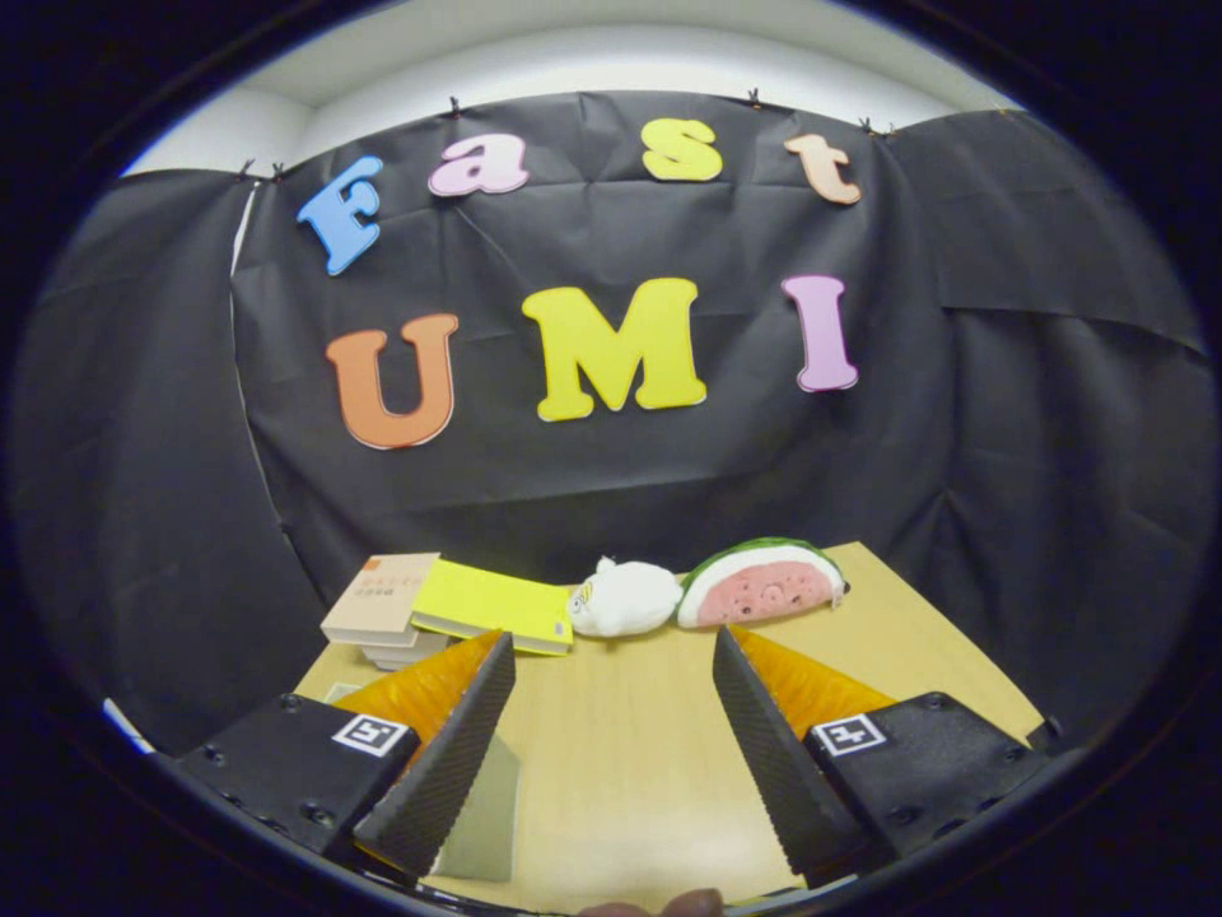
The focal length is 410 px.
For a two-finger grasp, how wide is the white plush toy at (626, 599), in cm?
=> 17.2 cm
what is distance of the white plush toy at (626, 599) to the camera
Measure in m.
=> 0.596 m
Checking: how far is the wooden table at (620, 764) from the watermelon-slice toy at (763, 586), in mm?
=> 362 mm
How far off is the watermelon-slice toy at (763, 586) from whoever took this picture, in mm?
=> 571 mm
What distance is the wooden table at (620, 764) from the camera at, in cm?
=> 34.8 cm
